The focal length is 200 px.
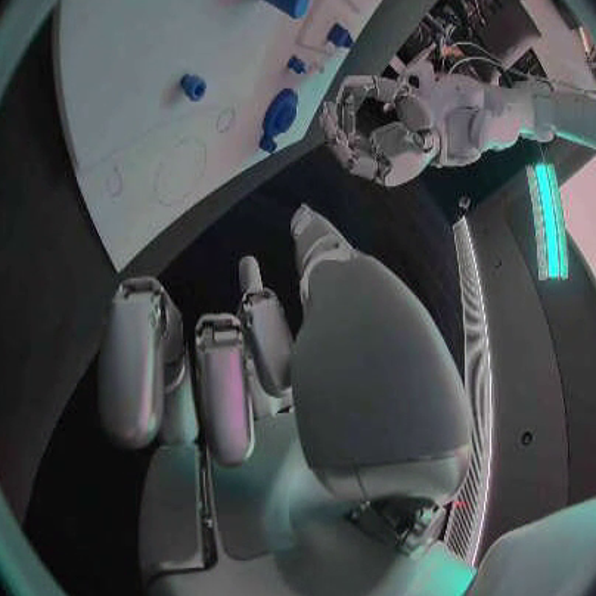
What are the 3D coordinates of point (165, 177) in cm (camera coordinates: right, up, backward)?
(-12.5, 8.9, -15.0)

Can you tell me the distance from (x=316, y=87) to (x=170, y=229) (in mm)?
290

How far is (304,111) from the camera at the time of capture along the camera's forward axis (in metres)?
0.30

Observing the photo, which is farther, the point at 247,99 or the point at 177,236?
the point at 177,236

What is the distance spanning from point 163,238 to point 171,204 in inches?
2.69

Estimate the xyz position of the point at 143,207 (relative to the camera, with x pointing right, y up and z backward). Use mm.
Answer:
(-145, 67, -146)

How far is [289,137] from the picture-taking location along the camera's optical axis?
1.098 feet

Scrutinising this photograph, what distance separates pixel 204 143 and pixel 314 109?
0.27 metres

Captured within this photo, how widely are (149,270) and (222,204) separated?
0.15m

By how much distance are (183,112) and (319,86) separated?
254mm

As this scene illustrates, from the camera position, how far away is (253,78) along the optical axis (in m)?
0.15

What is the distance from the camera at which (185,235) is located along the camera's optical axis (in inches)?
10.71

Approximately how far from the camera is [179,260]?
28.0 centimetres

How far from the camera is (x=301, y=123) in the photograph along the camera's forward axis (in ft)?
1.07

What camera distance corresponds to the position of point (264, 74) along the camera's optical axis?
15.5 centimetres

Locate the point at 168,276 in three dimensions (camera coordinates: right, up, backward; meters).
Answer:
(-0.197, 0.025, -0.266)

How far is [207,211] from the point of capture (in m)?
0.29

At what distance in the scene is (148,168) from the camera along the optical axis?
0.407ft

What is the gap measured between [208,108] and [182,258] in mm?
199
